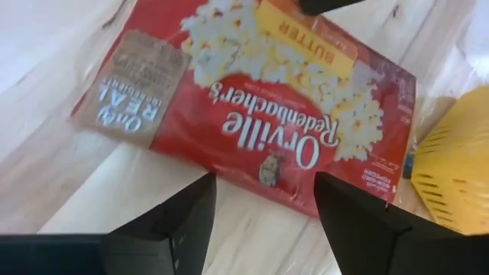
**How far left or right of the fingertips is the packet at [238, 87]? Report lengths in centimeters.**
left 1.3

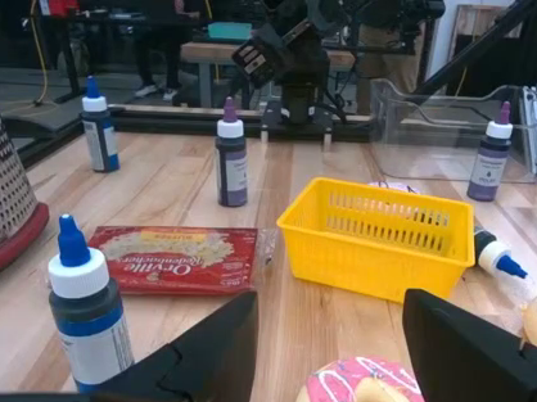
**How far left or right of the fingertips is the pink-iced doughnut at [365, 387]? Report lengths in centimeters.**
right 2.8

